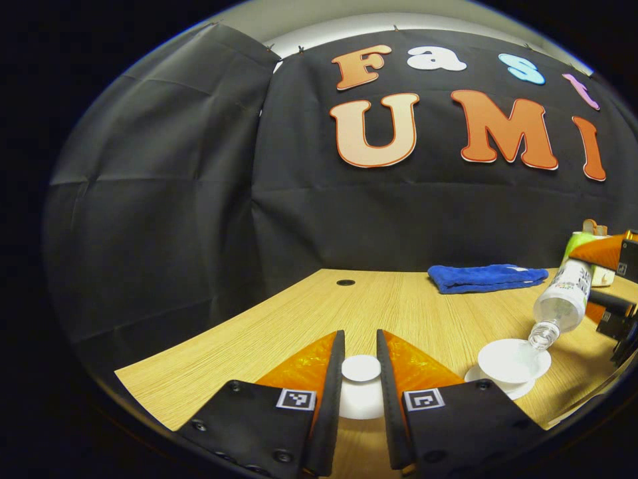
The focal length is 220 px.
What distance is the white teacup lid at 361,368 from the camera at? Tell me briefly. I'd estimate 0.093 metres.
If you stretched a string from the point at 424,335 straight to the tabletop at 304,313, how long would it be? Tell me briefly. Estimated: 0.247 metres.
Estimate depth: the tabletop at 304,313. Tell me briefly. Estimated at 0.429 metres.
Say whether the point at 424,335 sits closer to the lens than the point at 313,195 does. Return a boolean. true
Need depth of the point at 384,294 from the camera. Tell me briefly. It's 0.511 metres away.
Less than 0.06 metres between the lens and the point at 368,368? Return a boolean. false
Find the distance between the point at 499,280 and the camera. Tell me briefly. Looks like 0.412 metres.
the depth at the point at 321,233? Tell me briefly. Roughly 0.764 metres from the viewpoint.
